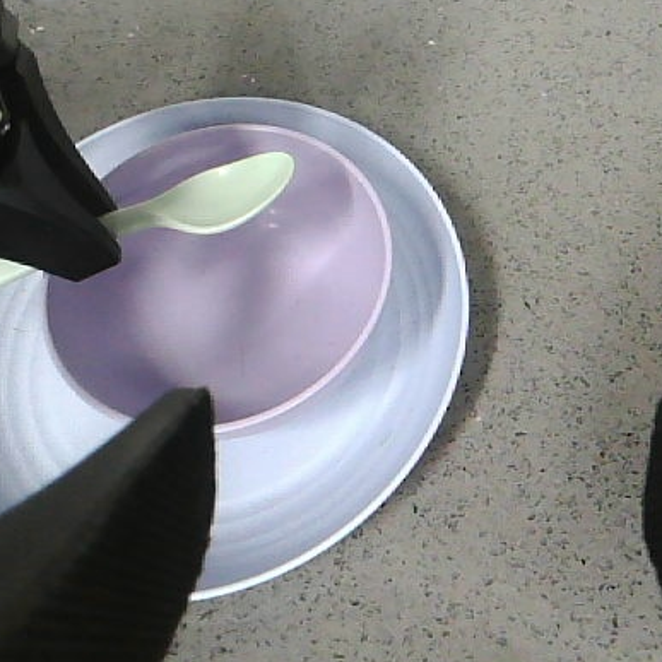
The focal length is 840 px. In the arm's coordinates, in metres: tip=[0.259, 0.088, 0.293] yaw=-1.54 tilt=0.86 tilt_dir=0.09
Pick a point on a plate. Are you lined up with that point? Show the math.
Plate: at (389, 425)
Going straight down, the gripper lands at: (460, 603)
Gap right in the image ≈ -0.028 m
Gap up in the image ≈ 0.065 m
Image right, in the arm's axes = (cos(yaw), sin(yaw)) = (cos(-1.54), sin(-1.54)) = (0.031, -1.000)
Image up, in the arm's axes = (-sin(yaw), cos(yaw)) = (1.000, 0.031)
Move = gap right * image right + gap up * image up = -0.028 * (0.031, -1.000) + 0.065 * (1.000, 0.031) = (0.064, 0.030) m
Goal = tip + move = (0.259, 0.088) + (0.064, 0.030) = (0.323, 0.118) m
Length of the move = sqrt(0.064^2 + 0.030^2) = 0.071 m
Lined up (within 0.02 m)? 0.071 >= 0.02, so no
